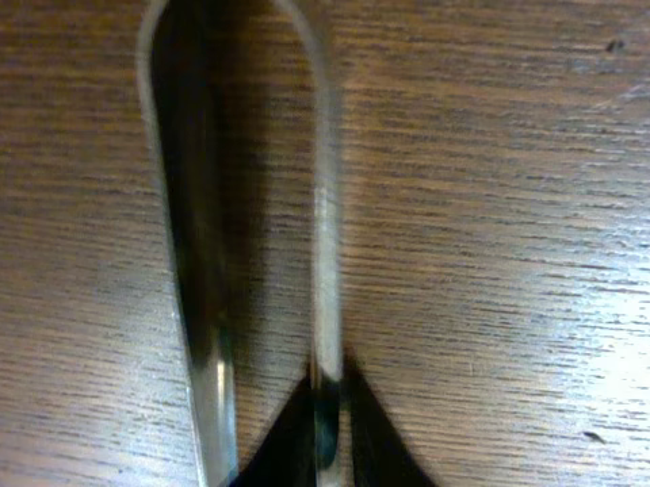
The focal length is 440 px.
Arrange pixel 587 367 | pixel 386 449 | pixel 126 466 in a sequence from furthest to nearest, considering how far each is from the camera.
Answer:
pixel 126 466 → pixel 587 367 → pixel 386 449

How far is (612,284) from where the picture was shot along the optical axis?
0.255 feet

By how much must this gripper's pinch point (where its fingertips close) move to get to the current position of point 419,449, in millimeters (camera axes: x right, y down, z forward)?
(21, 15, 9)

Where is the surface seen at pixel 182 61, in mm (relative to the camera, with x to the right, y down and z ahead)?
(-22, -28, 67)

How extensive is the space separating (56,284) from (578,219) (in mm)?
101

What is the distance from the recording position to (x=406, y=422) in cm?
10.0

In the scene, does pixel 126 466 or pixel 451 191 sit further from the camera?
pixel 126 466

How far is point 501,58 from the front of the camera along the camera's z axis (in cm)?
6.3

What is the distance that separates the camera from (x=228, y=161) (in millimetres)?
74

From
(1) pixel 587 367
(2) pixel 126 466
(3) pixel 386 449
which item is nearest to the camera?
(3) pixel 386 449

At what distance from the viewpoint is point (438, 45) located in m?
0.063

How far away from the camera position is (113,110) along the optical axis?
7.3 cm

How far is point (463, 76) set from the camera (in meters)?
0.065

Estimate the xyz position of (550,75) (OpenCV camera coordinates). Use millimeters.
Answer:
(33, -25, 63)

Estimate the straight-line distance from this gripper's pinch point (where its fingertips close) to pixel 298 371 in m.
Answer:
0.010

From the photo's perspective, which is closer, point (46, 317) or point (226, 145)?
point (226, 145)

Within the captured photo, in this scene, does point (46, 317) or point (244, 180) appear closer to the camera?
point (244, 180)

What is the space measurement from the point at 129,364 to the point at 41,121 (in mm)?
55

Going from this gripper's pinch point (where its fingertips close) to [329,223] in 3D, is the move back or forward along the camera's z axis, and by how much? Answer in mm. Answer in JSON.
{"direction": "back", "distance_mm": 17}

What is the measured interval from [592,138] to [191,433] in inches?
4.21

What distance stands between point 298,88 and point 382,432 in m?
0.055

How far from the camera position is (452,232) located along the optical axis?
7.7cm

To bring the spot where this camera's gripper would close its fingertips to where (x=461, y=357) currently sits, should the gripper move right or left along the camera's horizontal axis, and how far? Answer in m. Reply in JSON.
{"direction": "right", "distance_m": 0.026}

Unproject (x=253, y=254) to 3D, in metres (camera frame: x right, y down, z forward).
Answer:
(-0.013, 0.002, 0.082)

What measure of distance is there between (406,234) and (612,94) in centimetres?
3.8

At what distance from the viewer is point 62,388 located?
10.7cm

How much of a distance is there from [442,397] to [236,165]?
0.065 meters
